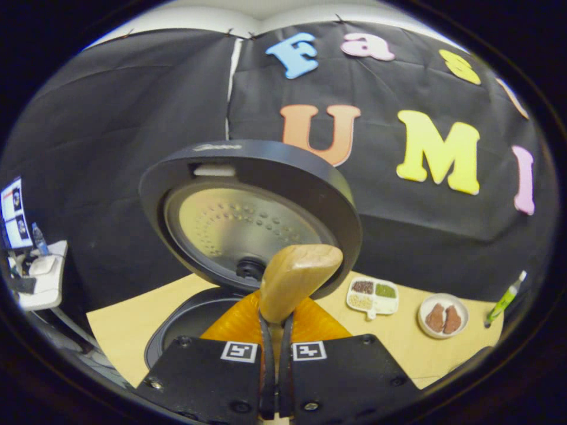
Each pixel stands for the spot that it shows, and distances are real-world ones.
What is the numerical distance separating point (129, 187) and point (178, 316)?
898 millimetres

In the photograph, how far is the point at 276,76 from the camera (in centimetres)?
69.4

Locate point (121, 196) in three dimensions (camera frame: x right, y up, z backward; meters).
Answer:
(-0.822, 0.097, -0.699)

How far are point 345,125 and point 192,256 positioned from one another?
0.685 m

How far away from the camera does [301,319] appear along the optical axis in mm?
97

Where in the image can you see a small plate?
(443, 316)

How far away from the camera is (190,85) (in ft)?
2.056

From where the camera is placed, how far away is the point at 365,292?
477 mm

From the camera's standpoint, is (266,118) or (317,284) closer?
(317,284)

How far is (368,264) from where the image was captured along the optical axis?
27.21 inches

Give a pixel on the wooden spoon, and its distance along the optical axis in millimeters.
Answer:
(296, 280), 85 millimeters

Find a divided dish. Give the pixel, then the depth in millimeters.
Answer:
(373, 295), 462 millimeters

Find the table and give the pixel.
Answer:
(130, 324)

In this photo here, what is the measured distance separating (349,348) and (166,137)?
100.5 cm

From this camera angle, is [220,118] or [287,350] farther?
[220,118]

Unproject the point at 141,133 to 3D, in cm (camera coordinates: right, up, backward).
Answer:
(-74.3, 48.4, -70.8)

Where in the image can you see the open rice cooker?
(248, 206)

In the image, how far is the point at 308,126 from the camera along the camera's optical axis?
2.249 feet

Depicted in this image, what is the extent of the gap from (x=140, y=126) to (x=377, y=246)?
4.270 feet

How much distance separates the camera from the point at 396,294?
0.451 meters

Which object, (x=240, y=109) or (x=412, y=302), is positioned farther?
(x=240, y=109)

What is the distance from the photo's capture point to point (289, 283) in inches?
3.39
